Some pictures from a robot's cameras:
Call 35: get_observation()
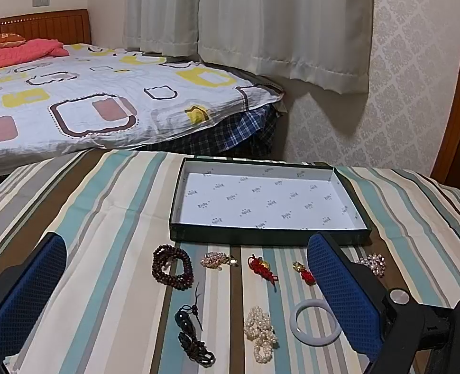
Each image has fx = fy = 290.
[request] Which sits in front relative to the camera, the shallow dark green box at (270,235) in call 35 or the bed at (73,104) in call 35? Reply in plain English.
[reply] The nearer to the camera, of the shallow dark green box at (270,235) in call 35 and the bed at (73,104) in call 35, is the shallow dark green box.
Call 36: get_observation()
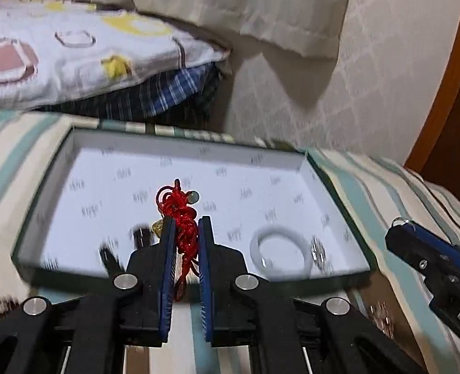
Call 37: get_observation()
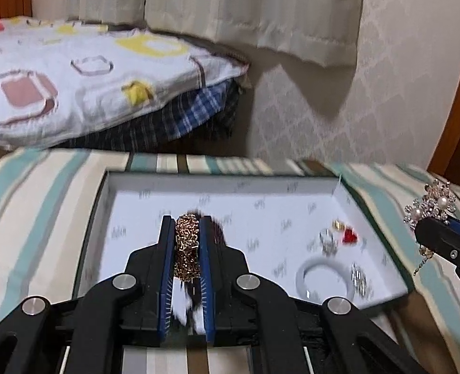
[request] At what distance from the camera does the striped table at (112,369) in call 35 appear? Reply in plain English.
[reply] Looking through the camera, the striped table at (112,369) in call 35 is about 244 mm away.
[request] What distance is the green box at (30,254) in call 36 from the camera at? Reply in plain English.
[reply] The camera is separated from the green box at (30,254) in call 36 by 198 mm.
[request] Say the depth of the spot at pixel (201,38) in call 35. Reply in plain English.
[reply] Relative to the camera, the spot at pixel (201,38) in call 35 sits at a depth of 1347 mm.
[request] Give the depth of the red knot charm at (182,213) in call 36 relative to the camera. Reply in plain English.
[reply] The distance between the lens and the red knot charm at (182,213) in call 36 is 124 mm.
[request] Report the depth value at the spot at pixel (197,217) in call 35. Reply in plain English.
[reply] Looking through the camera, the spot at pixel (197,217) in call 35 is about 485 mm away.
